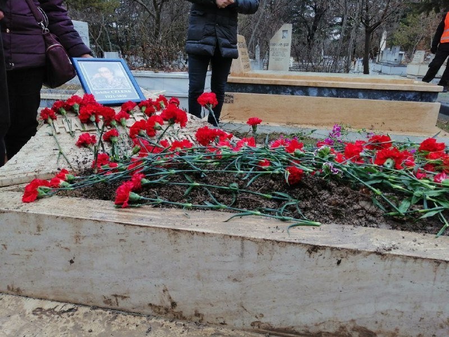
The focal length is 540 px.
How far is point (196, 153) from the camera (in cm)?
221.6
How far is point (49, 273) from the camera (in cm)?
204.0
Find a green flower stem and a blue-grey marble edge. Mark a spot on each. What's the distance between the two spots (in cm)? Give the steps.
Green flower stem: at (59, 146), depth ~ 245.0 cm
Blue-grey marble edge: at (333, 92), depth ~ 455.9 cm
Gap in the image plane ~ 175.6 cm
Depth gap = 455.9 - 245.0 = 210.9 cm
Total distance = sqrt(gap in the image plane**2 + depth gap**2) = sqrt(175.6**2 + 210.9**2) = 274.4 cm
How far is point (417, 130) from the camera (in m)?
4.49
